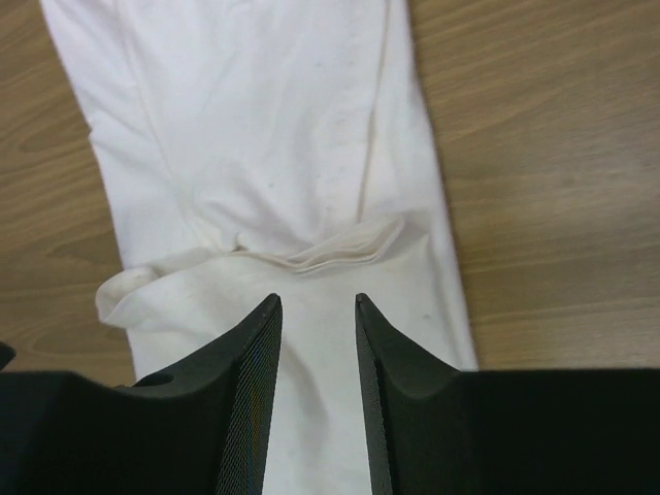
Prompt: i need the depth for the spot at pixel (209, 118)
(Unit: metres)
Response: 0.255 m

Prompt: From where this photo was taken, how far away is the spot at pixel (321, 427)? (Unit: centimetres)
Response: 24.9 cm

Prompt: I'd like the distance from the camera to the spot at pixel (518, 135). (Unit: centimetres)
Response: 20.2 cm

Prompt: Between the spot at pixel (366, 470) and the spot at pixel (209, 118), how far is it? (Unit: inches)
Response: 9.4 in

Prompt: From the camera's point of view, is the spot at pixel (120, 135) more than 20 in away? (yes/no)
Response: No

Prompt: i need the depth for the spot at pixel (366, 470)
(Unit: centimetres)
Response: 24.2 cm

